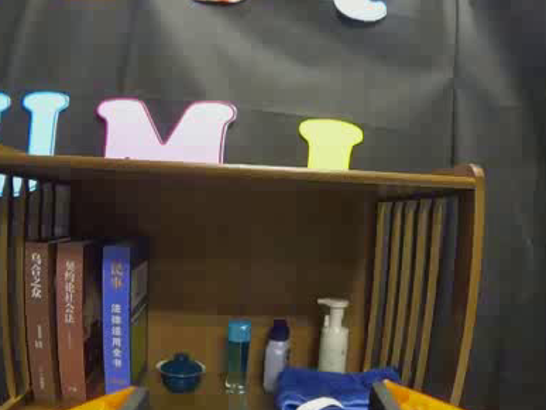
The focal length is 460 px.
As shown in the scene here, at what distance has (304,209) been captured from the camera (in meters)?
0.609

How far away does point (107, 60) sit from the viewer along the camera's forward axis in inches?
29.92

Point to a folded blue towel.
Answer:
(325, 409)

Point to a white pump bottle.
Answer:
[333,335]

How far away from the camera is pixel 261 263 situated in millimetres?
597

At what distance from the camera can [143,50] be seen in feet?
2.514

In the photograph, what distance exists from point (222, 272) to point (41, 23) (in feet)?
2.150

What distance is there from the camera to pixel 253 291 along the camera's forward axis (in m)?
0.593

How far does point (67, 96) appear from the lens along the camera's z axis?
75.0cm

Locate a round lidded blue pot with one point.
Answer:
[181,371]

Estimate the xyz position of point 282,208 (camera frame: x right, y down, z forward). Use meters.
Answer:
(0.013, 0.005, 0.605)

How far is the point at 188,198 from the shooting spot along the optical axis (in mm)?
587

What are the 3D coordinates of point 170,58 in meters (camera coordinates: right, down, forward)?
(-0.182, -0.297, 0.770)

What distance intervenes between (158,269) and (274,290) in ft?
0.503

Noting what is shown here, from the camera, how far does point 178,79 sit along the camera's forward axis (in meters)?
0.769

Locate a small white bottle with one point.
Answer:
[275, 355]
